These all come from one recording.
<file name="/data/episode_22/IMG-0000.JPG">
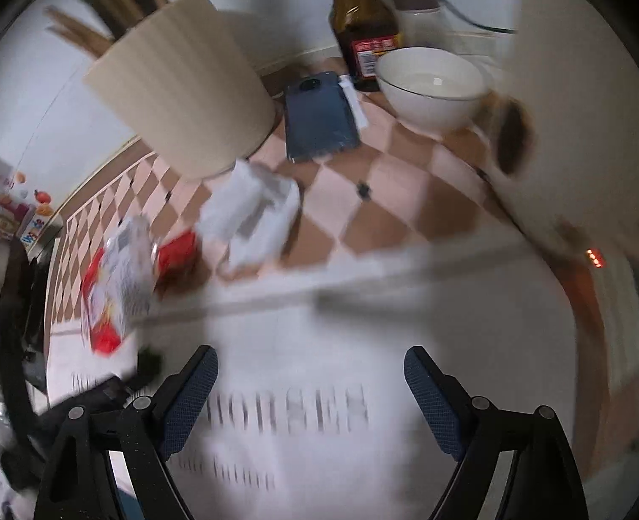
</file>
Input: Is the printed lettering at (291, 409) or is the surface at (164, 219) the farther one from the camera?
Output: surface at (164, 219)
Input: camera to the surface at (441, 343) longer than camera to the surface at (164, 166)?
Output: No.
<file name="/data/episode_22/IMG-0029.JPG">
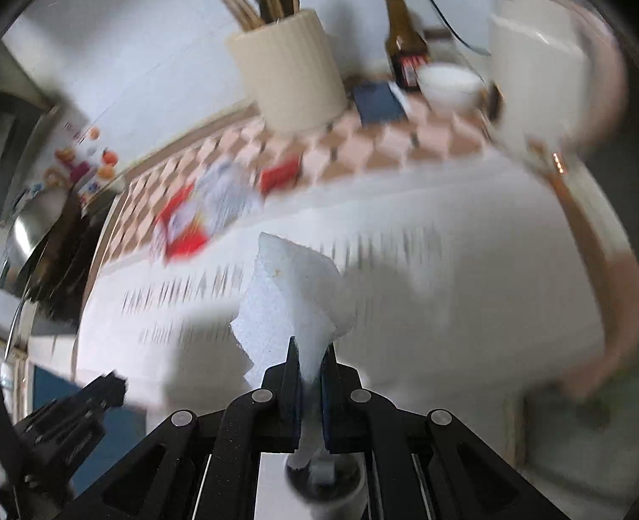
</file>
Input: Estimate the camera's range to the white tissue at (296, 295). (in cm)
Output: 11.8
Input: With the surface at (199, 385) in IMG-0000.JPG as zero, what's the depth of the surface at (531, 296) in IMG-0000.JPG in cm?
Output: 6.6
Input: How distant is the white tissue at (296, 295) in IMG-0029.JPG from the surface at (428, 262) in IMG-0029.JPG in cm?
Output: 16.7
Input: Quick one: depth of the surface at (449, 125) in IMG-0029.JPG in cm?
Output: 32.0
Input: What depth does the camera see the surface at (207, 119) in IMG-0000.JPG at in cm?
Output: 21.8
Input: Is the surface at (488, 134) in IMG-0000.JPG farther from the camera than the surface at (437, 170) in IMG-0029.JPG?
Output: No.
